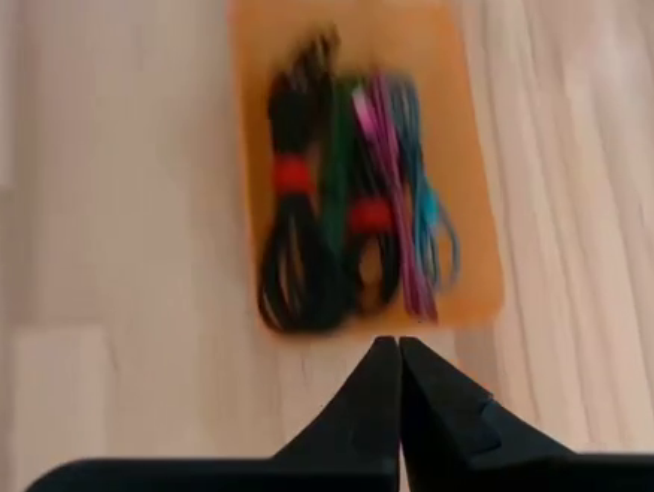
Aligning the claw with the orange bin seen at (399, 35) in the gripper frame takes 2 centimeters to the right and 9 centimeters up.
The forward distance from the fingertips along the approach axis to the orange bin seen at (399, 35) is 28 centimeters.
